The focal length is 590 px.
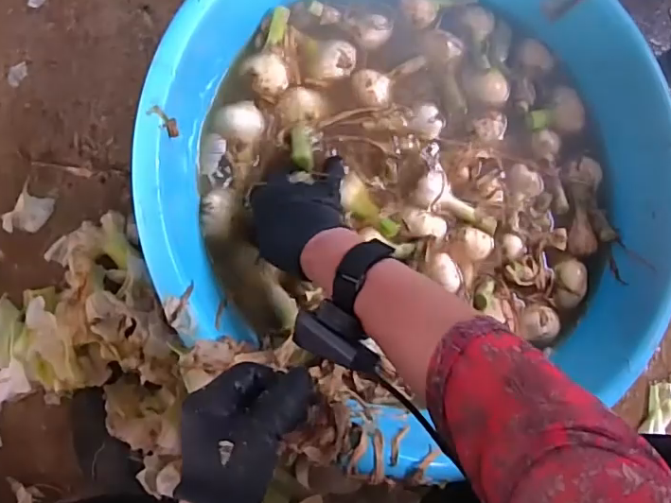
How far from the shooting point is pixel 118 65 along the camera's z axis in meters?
0.64

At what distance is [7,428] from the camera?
2.033ft

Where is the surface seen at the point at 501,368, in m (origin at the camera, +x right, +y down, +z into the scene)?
(0.098, 0.067, 0.325)

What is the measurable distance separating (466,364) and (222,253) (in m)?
0.29

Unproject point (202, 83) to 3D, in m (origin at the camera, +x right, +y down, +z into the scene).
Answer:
(-0.124, -0.162, 0.532)

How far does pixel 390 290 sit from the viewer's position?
415 millimetres

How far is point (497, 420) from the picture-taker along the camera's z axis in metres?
0.31

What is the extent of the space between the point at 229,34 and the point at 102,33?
0.721ft

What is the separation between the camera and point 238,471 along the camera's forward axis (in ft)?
0.99

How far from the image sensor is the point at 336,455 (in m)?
0.46

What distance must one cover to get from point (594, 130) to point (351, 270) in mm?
378

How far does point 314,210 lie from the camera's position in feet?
1.70

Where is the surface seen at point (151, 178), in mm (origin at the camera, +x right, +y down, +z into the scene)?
(-150, -61, 460)

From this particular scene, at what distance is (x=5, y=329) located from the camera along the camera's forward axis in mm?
600

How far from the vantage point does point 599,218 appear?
61.0 cm
